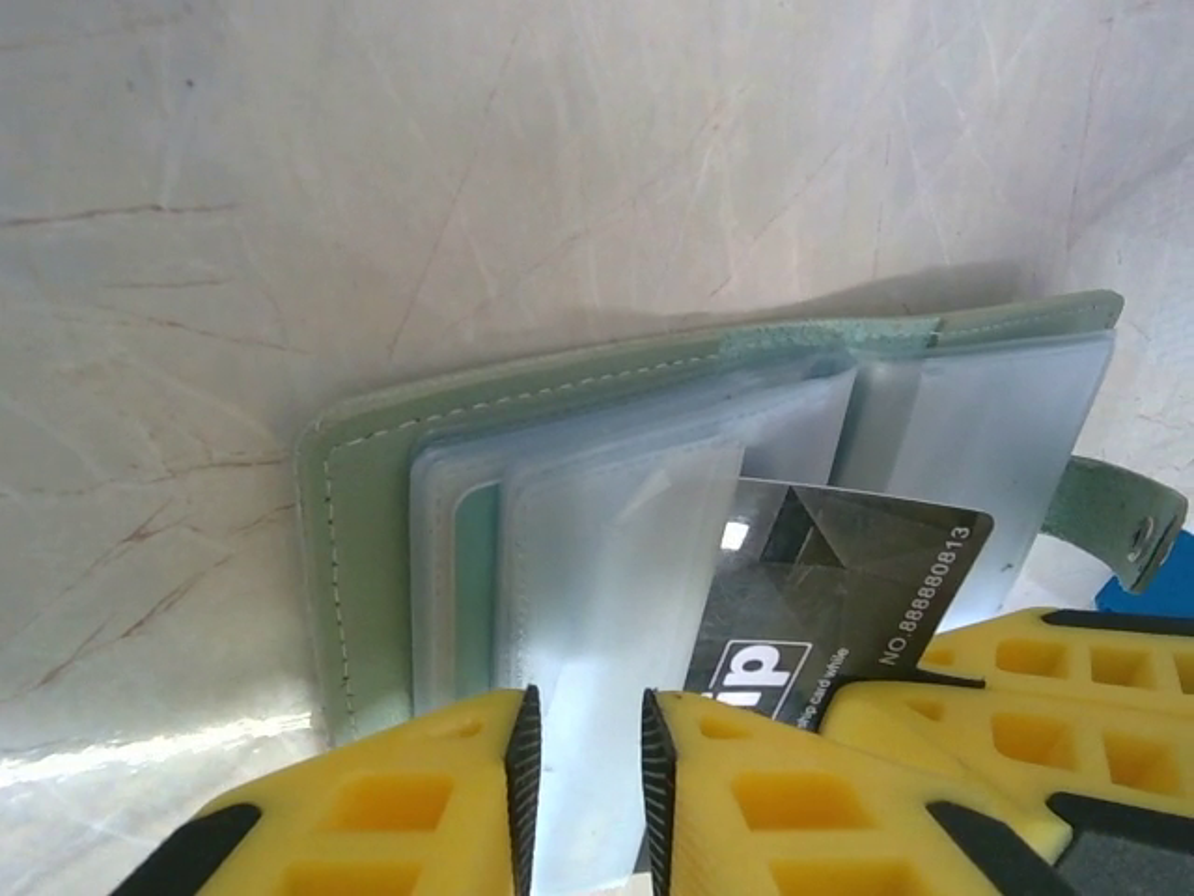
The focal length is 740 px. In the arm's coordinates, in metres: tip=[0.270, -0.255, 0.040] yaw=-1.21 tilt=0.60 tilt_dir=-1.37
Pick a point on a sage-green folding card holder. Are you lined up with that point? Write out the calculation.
Sage-green folding card holder: at (375, 542)
Spot straight below the gripper: (554, 681)
Gap right in the image: about -0.017 m
Gap up in the image: about 0.025 m
Image right, in the arm's axes = (cos(yaw), sin(yaw)) = (cos(-1.21), sin(-1.21)) = (0.353, -0.936)
Image up, in the arm's axes = (-sin(yaw), cos(yaw)) = (0.936, 0.353)
Move = gap right * image right + gap up * image up = -0.017 * (0.353, -0.936) + 0.025 * (0.936, 0.353) = (0.017, 0.025) m
New position = tip + move = (0.270, -0.255) + (0.017, 0.025) = (0.287, -0.230) m
Length of the move = sqrt(0.017^2 + 0.025^2) = 0.030 m
Lined up (within 0.02 m)? 0.030 >= 0.02, so no
